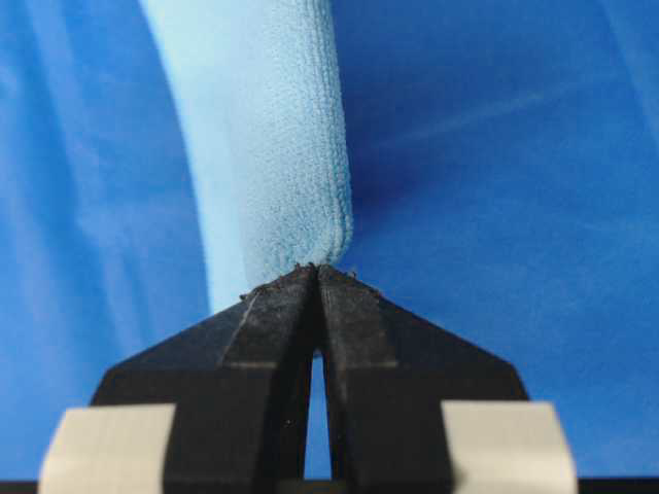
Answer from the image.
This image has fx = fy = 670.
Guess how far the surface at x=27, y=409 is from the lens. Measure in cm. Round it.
32
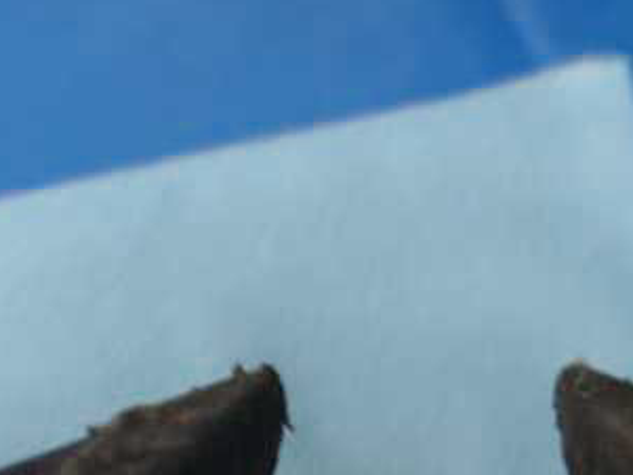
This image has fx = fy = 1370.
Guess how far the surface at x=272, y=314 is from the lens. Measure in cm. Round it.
38
